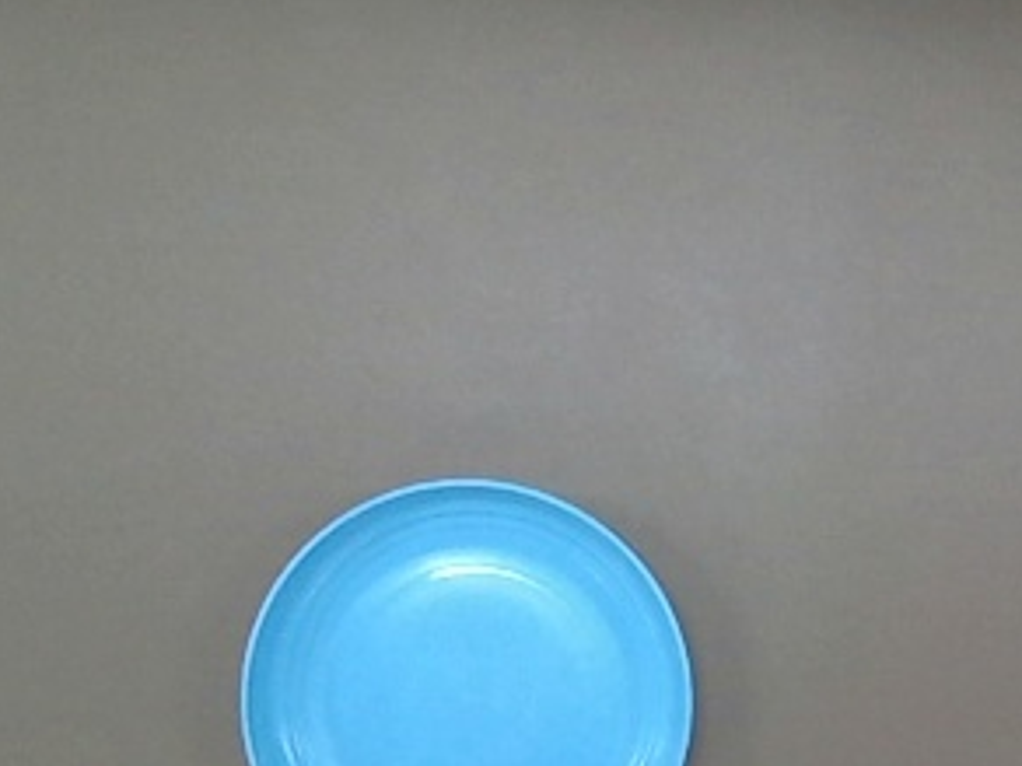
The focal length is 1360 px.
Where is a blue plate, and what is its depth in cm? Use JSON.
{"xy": [470, 669], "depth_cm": 61.6}
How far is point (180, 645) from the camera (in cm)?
61.4
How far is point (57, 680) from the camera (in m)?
0.612
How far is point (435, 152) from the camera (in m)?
0.614
